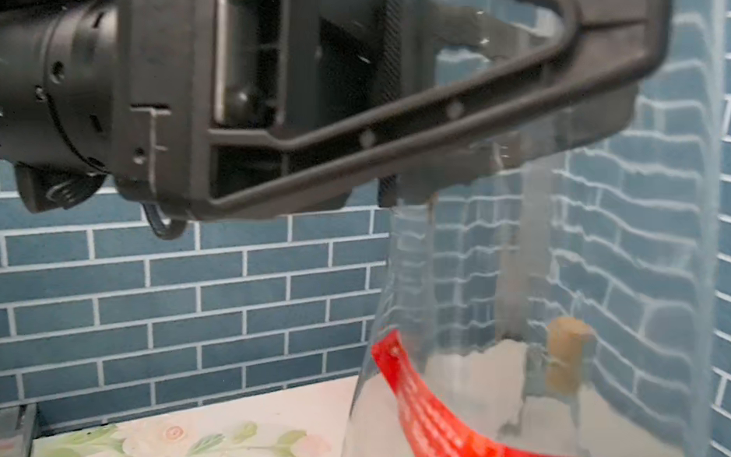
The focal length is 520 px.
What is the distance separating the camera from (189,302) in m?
0.67

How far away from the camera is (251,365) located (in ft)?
2.43

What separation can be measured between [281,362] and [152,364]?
0.602 feet

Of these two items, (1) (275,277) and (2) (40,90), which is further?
(1) (275,277)

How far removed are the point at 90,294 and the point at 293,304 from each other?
27.3cm

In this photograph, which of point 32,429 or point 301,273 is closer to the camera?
point 32,429

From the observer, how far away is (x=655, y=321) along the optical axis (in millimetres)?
105

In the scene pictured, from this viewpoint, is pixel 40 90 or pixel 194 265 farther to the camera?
pixel 194 265

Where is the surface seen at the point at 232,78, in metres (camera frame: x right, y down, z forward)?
(-0.025, -0.026, 0.094)

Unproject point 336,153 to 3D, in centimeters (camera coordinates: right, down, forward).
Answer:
(-0.6, -1.3, 9.5)

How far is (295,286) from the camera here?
0.74 metres

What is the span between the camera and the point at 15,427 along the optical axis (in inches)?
22.32

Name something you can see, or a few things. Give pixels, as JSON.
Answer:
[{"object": "clear corked glass bottle", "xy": [601, 216]}]

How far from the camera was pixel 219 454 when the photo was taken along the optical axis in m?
0.58

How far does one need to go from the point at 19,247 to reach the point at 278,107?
1.957 ft

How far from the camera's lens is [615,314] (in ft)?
0.34

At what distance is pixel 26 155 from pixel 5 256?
49.3 centimetres

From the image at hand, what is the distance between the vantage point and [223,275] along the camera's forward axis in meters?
0.69
